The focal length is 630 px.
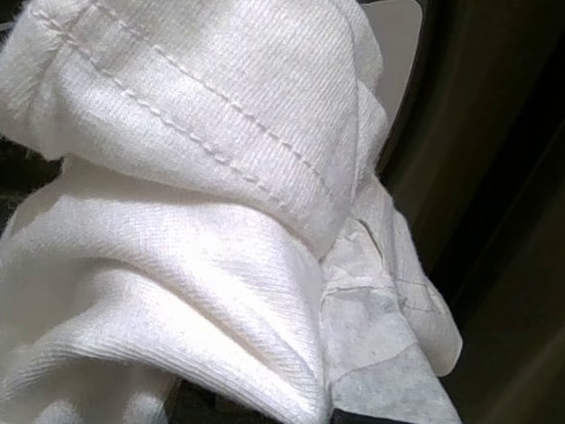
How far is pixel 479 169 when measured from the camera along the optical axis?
37.6 cm

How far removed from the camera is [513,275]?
413mm

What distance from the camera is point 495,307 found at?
0.43 metres

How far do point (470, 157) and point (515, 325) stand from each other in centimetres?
13.8

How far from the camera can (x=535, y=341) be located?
43.5cm

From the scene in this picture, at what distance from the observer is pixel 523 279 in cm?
41.1

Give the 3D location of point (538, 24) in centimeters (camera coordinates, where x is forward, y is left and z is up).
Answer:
(31.1, -11.8, 8.7)

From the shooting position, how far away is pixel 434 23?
0.30 meters

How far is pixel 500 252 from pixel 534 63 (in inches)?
5.11

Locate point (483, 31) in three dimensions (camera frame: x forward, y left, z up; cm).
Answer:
(30.5, -9.1, 8.3)

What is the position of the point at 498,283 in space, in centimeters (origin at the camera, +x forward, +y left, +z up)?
(42.2, -13.8, -4.6)

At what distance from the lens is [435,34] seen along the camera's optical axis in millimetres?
302

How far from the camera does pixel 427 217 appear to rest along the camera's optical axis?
1.269ft

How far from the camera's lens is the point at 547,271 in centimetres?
40.0
